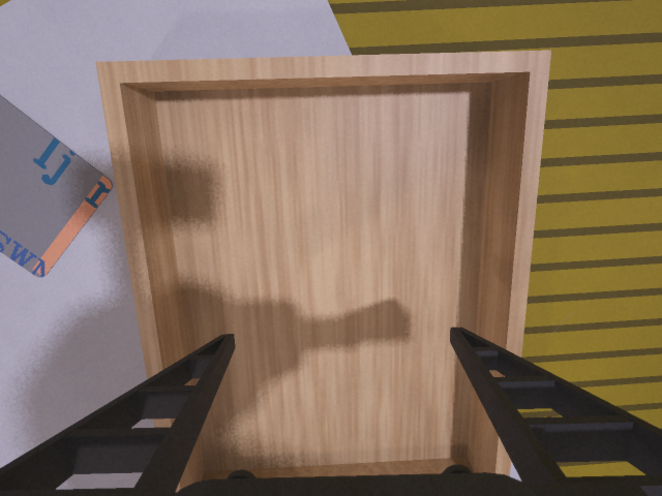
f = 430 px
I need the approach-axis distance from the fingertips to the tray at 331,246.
4.4 cm along the approach axis.
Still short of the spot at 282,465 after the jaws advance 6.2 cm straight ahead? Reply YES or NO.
NO
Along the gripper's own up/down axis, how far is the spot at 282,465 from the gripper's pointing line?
Should be 9.0 cm down.
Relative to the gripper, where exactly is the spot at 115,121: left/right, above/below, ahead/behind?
Looks like 7.2 cm left, 7.0 cm up and 0.9 cm forward.
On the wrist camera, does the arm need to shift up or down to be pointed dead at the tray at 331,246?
Shift up, then it points at the tray at 331,246.
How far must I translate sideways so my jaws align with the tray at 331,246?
Roughly 0.4 cm left for the tray at 331,246.
